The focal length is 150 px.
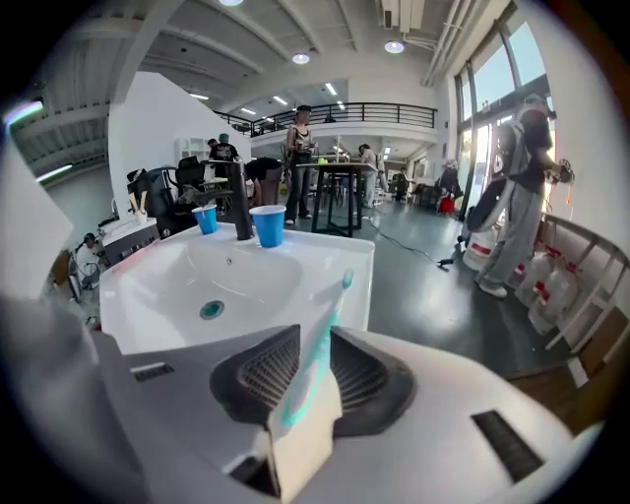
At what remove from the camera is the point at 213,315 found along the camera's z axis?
0.884ft

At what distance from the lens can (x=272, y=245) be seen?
0.30 meters

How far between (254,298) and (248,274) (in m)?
0.05

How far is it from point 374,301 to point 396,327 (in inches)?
7.72

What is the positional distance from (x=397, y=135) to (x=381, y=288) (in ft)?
17.71

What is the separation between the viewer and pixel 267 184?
80.19 inches

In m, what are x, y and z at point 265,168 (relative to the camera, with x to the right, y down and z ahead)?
(-0.750, -1.201, 1.908)

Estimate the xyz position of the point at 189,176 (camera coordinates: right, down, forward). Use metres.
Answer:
(-1.964, -1.160, 1.708)

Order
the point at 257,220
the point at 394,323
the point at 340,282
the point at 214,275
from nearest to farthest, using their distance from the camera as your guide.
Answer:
the point at 340,282
the point at 257,220
the point at 214,275
the point at 394,323

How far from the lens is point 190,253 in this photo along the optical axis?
329mm

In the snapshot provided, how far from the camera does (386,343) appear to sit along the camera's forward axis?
0.253 ft

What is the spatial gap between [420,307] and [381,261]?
535 millimetres

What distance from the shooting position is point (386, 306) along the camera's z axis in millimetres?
772

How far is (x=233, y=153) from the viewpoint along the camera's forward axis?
2.32 m

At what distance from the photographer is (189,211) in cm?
171.9

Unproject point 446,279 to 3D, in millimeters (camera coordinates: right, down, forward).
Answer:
(1032, 216, 956)

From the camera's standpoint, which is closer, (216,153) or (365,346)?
(365,346)

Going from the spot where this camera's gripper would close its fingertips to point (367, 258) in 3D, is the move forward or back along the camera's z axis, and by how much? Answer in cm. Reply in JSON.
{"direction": "forward", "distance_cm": 15.8}

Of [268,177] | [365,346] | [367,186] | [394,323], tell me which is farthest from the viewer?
[367,186]

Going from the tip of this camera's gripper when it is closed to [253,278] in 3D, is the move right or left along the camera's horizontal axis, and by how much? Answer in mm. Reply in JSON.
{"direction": "left", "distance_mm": 121}

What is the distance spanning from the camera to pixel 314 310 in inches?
6.36

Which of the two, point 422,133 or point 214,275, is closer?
point 214,275

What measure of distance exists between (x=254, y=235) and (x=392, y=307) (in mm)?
796

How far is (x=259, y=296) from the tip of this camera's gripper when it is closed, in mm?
203

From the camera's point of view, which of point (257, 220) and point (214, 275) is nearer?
point (257, 220)

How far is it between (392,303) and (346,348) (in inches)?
33.49

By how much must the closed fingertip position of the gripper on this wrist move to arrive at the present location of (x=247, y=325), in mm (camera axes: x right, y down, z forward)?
(-123, 84, 139)
